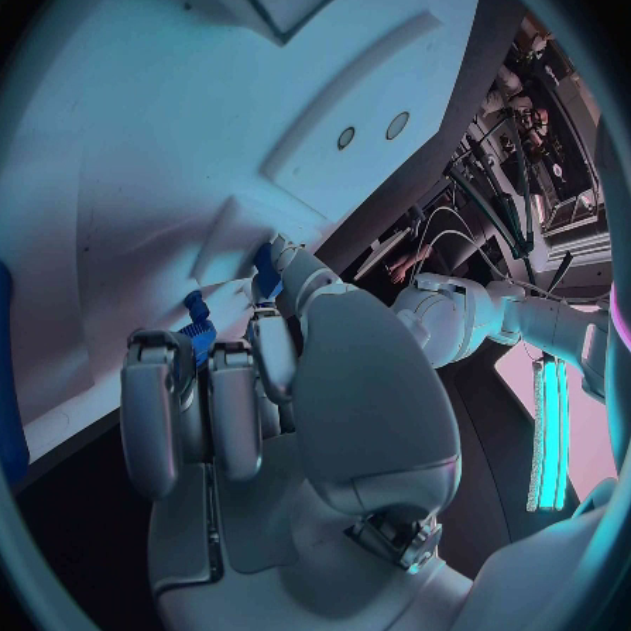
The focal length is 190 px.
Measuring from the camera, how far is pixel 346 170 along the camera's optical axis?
113 mm

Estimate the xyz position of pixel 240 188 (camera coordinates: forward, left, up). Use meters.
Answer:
(0.077, 0.034, 0.048)

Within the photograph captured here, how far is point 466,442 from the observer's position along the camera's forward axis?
1285 mm

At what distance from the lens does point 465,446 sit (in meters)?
1.267

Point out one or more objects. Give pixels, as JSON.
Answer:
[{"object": "board", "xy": [188, 124]}]

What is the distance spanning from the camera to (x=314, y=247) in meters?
0.210

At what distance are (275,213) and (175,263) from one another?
62 mm

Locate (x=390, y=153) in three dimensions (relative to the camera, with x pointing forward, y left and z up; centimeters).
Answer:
(13.0, -6.3, 10.8)

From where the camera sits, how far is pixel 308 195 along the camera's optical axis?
10.8cm

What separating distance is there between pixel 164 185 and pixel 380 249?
4.987 feet

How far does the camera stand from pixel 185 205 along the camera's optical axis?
61 millimetres

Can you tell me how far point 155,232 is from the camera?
2.27 inches

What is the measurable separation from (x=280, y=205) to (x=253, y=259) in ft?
0.116

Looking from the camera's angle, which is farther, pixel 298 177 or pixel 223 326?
pixel 223 326

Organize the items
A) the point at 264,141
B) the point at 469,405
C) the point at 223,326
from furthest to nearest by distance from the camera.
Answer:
the point at 469,405 > the point at 223,326 > the point at 264,141

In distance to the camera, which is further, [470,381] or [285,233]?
[470,381]

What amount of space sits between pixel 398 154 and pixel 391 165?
1.4 centimetres

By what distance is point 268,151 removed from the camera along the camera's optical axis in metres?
0.071
